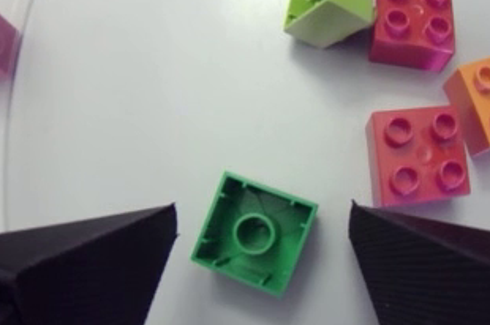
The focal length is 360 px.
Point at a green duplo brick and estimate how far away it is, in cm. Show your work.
Pixel: (256, 226)
Edge pixels: (208, 215), (300, 251)
Size in pixels = √((300 - 208)² + (251 - 215)²) = 99 px
Physical size ≈ 3.1 cm
Depth = focal length × physical size / size in pixels = 360 × 3.1 / 99 = 11.3 cm
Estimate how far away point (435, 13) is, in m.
0.121
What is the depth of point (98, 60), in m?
0.160
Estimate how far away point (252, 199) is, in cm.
11.8
